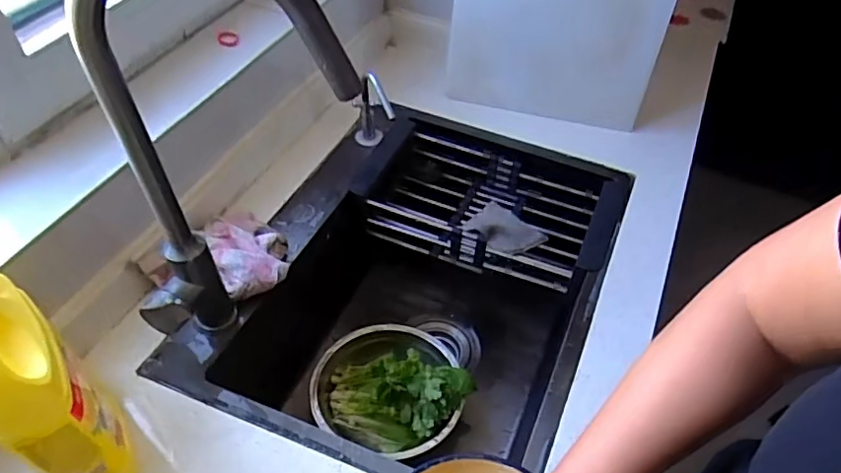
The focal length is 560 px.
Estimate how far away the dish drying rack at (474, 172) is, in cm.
86.4
